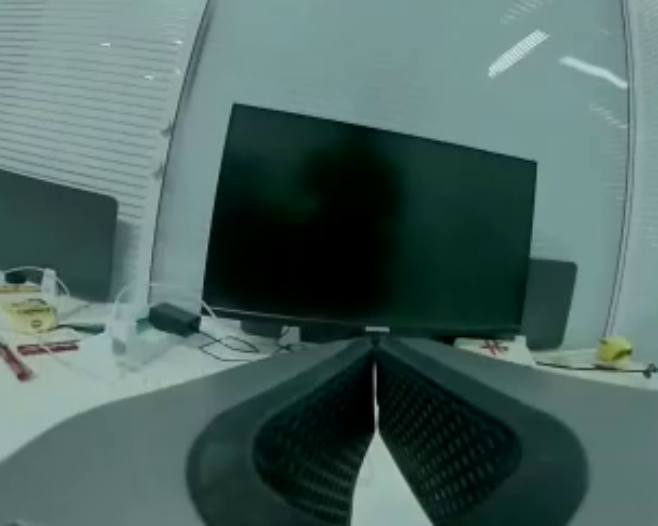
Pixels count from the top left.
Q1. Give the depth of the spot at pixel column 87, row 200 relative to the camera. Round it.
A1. approx. 64 centimetres

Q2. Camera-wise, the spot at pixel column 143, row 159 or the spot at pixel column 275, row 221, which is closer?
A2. the spot at pixel column 275, row 221

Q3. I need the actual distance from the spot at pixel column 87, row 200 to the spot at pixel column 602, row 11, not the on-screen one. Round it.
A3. approx. 157 centimetres

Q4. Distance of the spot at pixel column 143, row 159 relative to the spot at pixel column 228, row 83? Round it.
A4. approx. 25 centimetres

